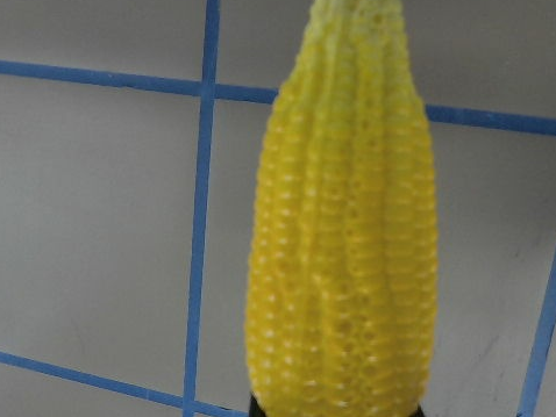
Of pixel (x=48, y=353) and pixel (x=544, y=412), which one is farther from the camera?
pixel (x=48, y=353)
